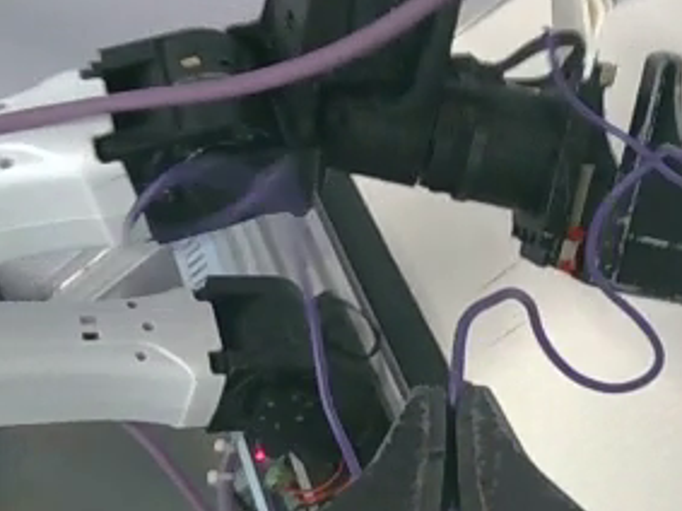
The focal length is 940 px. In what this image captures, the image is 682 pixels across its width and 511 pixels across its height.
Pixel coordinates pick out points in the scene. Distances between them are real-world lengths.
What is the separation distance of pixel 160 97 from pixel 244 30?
5.6cm

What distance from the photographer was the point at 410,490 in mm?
98

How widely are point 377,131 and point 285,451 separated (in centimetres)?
25.1

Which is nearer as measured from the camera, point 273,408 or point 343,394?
point 273,408

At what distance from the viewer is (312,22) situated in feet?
1.17

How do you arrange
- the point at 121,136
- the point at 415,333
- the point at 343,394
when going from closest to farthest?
the point at 121,136, the point at 343,394, the point at 415,333

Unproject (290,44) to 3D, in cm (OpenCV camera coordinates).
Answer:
(-1.8, -8.1, 37.2)

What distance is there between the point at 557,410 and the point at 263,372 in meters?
0.18

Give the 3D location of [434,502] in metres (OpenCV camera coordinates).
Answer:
(0.010, 0.025, 0.094)

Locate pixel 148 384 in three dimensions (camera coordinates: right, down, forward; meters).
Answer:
(-0.096, 0.066, 0.491)

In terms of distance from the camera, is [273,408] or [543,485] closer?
[543,485]

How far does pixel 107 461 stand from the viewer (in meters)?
0.75

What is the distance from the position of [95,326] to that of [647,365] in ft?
1.00

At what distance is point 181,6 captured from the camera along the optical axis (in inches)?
28.89

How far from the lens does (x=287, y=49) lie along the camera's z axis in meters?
0.38

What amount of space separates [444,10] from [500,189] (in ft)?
0.29

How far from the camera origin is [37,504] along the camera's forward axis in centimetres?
77.1

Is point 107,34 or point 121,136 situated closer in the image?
point 121,136

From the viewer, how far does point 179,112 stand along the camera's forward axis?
14.72 inches

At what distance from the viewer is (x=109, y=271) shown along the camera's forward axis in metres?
0.82

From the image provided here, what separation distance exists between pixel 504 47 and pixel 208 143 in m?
0.39

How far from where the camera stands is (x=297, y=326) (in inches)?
21.15

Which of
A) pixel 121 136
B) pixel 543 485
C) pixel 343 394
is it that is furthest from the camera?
pixel 343 394
